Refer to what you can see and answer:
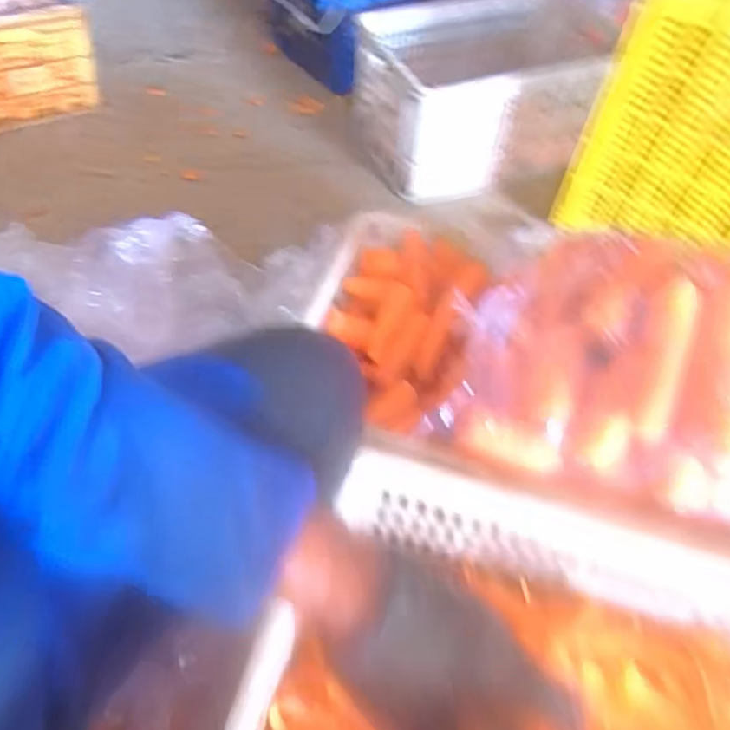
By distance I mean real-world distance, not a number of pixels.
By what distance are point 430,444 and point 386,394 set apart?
0.183 metres

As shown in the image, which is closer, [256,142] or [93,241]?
[93,241]

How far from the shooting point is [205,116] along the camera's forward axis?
4.934 feet

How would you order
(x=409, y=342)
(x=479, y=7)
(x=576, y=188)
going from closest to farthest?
1. (x=409, y=342)
2. (x=576, y=188)
3. (x=479, y=7)

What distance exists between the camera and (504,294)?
70.7 centimetres

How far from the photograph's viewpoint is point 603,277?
685 mm

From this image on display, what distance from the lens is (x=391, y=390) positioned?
0.825 m

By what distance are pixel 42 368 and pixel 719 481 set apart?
56.2 centimetres

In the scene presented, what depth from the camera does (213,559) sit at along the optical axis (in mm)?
354

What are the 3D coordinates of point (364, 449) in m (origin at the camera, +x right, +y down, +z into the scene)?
(-0.004, 0.075, 0.620)

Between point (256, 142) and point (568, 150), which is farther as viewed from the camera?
point (256, 142)

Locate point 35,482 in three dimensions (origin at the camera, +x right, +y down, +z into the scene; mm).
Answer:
(-175, 60, 326)

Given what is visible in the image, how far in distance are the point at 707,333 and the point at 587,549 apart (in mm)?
224

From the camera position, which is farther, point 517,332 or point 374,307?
point 374,307

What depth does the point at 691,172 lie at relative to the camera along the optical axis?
3.601 feet

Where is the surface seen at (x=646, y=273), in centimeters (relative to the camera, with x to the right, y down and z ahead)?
(28.1, -9.9, 65.7)

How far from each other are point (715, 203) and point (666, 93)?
21.8cm

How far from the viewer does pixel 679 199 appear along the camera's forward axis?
1.141m

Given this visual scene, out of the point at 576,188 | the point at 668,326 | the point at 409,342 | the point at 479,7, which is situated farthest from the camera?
the point at 479,7

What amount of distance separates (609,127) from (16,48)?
1.290 meters

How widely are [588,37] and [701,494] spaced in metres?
1.166

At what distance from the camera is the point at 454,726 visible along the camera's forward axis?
0.333 m

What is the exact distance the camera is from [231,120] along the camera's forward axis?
4.919 ft
